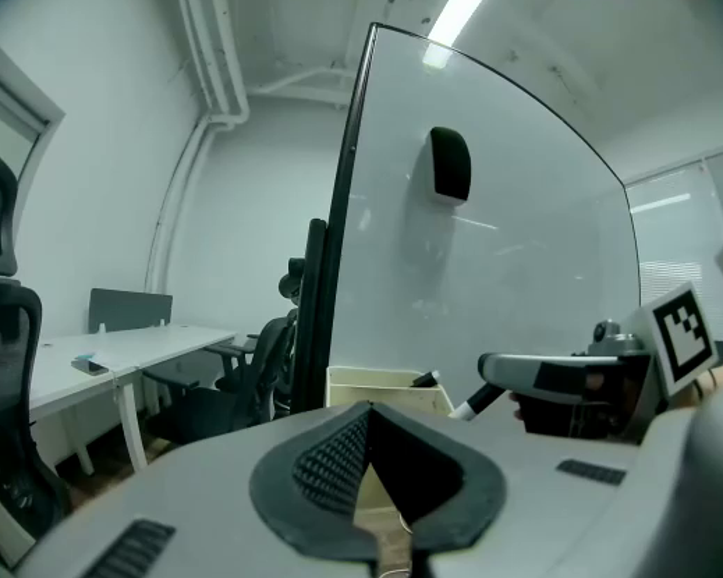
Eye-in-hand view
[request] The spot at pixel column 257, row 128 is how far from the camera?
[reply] 1.792 meters.
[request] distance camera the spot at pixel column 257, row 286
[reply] 1.738 meters.
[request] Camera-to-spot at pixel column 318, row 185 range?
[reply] 1.853 meters.
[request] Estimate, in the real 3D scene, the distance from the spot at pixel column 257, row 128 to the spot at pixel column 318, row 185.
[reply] 0.997 meters.
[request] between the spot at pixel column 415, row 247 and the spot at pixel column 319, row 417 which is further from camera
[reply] The spot at pixel column 415, row 247.
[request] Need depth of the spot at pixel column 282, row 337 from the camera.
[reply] 0.901 meters.
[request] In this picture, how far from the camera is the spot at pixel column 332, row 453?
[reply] 0.062 meters.
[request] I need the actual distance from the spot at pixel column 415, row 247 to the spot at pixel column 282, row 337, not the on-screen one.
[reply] 0.815 meters.
